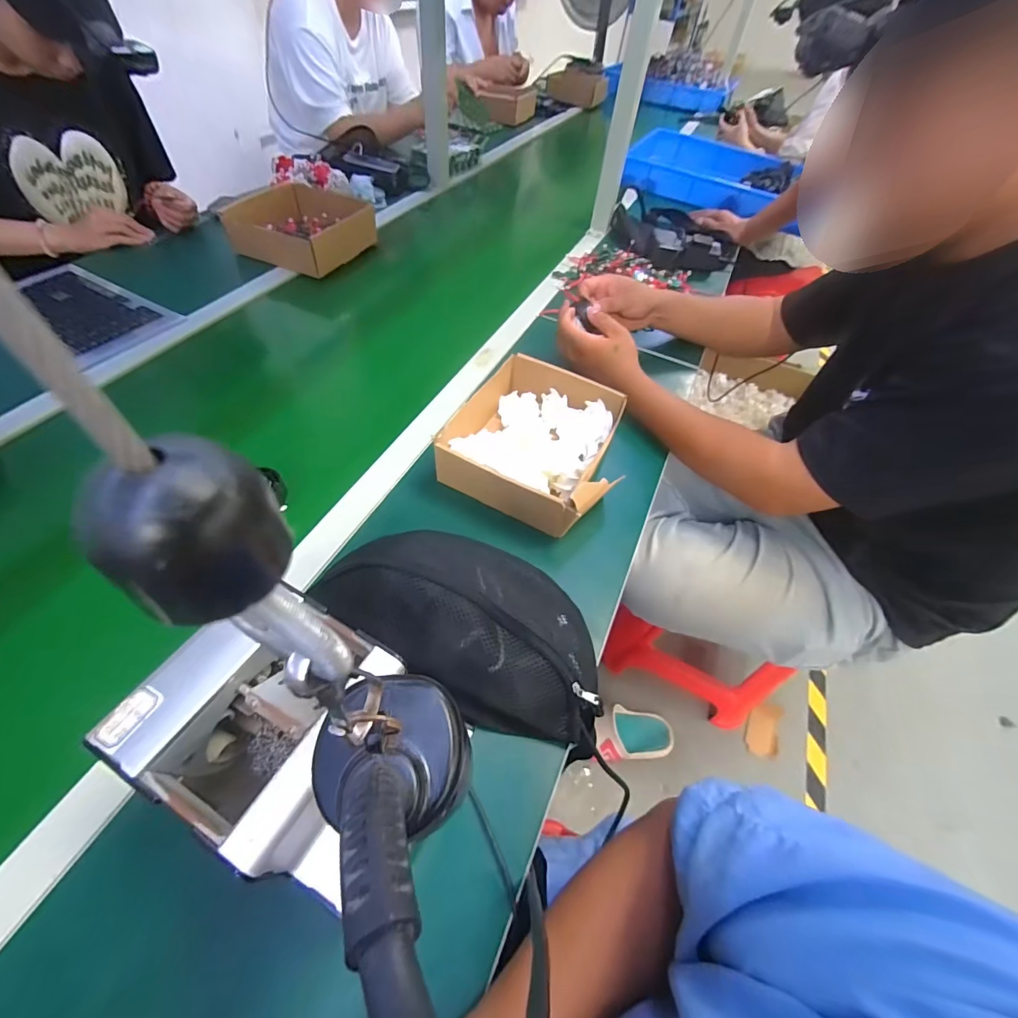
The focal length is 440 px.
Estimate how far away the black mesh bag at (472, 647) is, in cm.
42.5
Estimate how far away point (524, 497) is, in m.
0.535
